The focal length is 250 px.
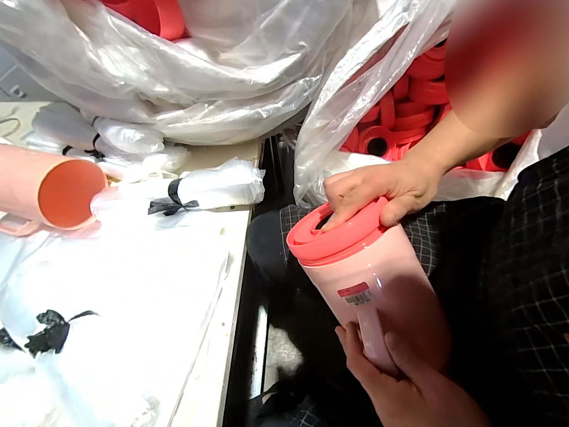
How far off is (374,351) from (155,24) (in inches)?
26.03

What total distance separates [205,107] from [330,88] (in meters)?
0.258

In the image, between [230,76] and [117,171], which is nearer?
[230,76]

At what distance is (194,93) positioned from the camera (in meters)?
0.467

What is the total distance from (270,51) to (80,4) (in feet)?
1.022

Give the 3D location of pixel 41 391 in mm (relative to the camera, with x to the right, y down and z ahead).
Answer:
(-316, 231, 327)

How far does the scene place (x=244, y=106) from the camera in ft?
1.636

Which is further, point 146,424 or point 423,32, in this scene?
point 423,32

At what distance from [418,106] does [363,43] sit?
35.2 centimetres

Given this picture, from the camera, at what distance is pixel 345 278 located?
0.270 meters

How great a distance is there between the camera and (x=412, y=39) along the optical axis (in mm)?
493

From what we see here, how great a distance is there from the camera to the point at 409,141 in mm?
807

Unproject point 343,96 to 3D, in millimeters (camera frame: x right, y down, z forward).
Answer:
(123, -244, 525)

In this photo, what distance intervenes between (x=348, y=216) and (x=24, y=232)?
23.51 inches

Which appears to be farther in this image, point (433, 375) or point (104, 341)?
point (104, 341)

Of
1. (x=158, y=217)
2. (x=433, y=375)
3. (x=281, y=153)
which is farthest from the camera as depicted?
(x=281, y=153)

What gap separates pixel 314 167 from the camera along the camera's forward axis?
536 millimetres

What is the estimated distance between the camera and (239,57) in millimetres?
489

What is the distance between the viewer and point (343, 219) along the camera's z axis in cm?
27.1

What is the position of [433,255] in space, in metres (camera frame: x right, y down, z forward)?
(0.236, 0.066, 0.399)

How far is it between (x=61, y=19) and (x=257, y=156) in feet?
1.226

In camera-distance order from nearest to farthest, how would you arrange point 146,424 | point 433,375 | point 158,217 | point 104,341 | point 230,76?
point 433,375
point 146,424
point 104,341
point 230,76
point 158,217

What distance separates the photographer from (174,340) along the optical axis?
0.383 metres
